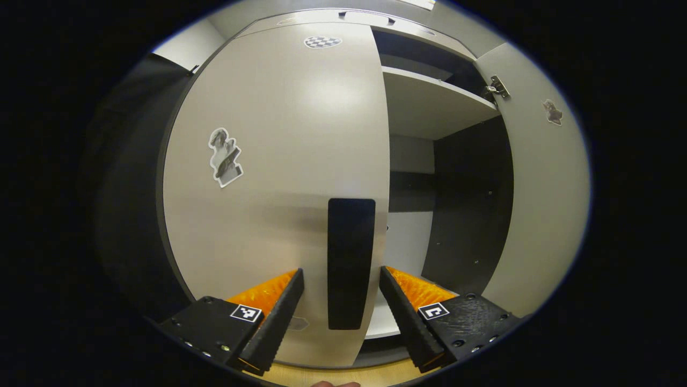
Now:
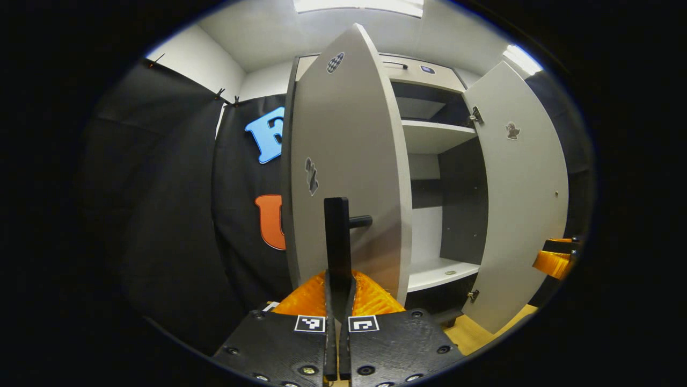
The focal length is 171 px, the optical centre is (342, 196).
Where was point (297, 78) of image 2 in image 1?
[238, 35]
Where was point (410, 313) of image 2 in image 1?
on the gripper
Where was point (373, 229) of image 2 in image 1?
moved
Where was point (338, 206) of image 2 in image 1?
moved
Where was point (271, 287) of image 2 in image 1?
hidden
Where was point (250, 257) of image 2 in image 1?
hidden
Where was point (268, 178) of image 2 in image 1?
hidden
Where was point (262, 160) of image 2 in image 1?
hidden
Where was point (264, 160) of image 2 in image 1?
hidden
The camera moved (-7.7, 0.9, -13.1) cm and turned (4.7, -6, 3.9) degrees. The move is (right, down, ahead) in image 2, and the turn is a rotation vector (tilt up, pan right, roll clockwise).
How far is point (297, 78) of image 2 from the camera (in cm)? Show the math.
Match in image 1: (238, 35)
Lens distortion: too large to triangulate
Depth by eye ~ 28.2 cm
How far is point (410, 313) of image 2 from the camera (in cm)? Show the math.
Match in image 1: it moves with the camera, so can't triangulate
Depth by eye ~ 6.1 cm
